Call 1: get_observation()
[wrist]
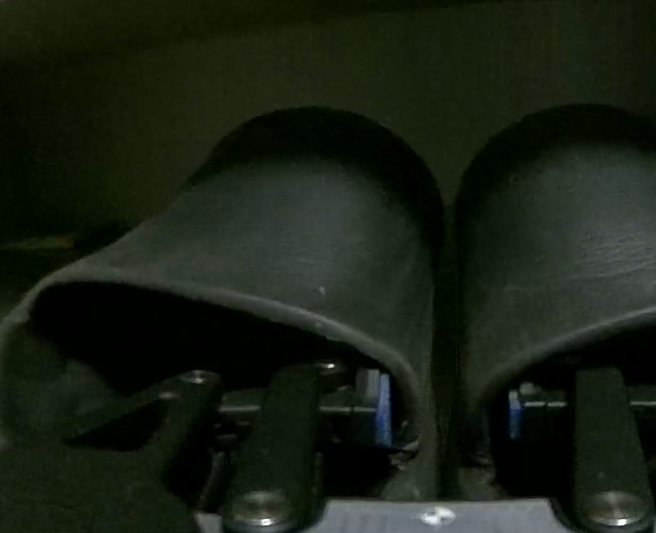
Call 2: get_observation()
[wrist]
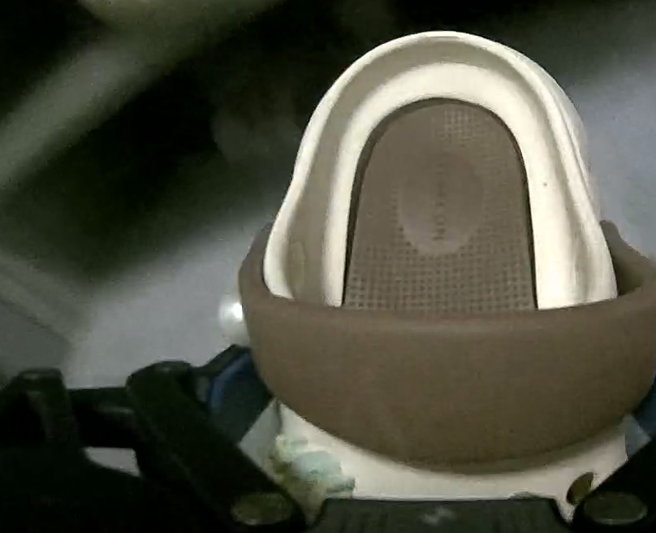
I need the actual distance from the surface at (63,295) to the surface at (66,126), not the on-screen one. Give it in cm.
25.8
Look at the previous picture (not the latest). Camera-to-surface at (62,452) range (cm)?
7.0
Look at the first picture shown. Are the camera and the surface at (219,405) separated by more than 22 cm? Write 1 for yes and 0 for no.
0
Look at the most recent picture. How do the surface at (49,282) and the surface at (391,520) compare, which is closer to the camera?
surface at (391,520)
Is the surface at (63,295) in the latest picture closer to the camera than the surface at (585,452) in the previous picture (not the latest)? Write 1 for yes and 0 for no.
0
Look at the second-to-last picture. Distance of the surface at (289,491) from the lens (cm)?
6.6
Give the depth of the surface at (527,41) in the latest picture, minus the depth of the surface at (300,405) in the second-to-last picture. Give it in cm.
30.4
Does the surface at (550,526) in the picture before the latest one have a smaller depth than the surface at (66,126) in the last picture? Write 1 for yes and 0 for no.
1
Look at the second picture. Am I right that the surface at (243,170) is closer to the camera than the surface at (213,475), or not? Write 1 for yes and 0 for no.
0
